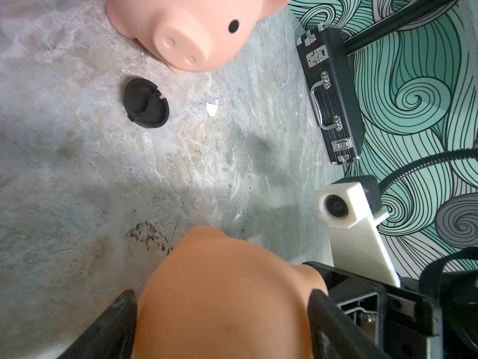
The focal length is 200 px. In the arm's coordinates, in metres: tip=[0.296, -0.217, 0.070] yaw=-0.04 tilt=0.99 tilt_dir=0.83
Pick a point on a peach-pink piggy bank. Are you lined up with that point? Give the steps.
Peach-pink piggy bank: pixel (194, 33)
Going straight down, the gripper lands at: (218, 297)
Gap right in the picture ≈ -0.014 m
Gap up in the picture ≈ 0.138 m
Picture right, in the arm's axes = (cos(yaw), sin(yaw)) = (cos(-0.04), sin(-0.04)) = (0.999, -0.040)
Picture up, in the arm's axes = (-sin(yaw), cos(yaw)) = (0.040, 0.999)
Move = gap right × picture right + gap up × picture up = -0.014 × (0.999, -0.040) + 0.138 × (0.040, 0.999) = (-0.008, 0.138) m
Target = tip + move = (0.296, -0.217) + (-0.008, 0.138) = (0.288, -0.079) m
Length of the move = √((-0.008)² + 0.138²) = 0.138 m
Lined up (within 0.02 m)? 0.138 ≥ 0.02, so no
